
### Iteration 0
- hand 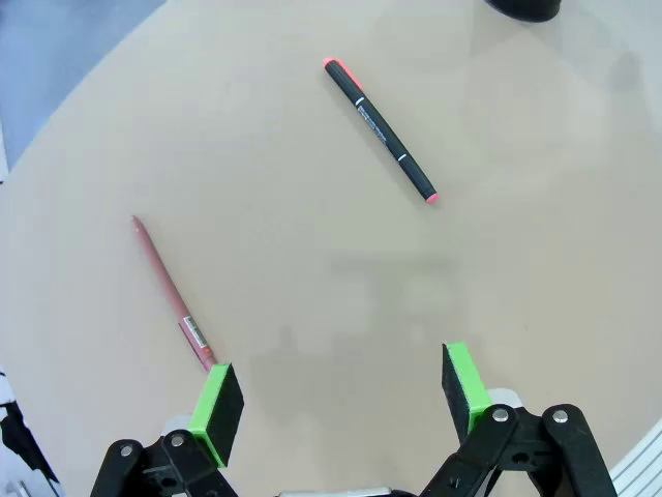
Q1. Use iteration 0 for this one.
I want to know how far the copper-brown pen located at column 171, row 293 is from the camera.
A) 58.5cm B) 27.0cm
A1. B

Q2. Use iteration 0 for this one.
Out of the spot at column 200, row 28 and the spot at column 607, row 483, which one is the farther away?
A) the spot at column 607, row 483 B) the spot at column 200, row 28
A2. B


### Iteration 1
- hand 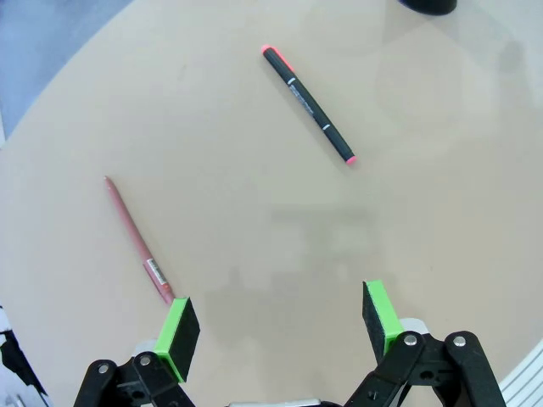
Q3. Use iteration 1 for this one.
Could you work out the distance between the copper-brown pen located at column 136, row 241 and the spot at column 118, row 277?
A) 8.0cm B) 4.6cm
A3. B

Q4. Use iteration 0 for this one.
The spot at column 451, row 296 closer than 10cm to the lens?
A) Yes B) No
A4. B

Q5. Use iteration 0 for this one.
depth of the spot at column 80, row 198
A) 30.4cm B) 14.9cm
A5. A

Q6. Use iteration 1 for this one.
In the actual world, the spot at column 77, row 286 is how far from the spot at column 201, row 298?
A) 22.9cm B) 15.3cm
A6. B

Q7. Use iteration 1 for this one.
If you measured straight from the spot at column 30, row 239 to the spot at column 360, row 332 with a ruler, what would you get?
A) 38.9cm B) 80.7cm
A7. A

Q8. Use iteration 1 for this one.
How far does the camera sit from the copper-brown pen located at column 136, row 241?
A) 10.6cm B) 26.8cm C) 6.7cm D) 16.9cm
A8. B

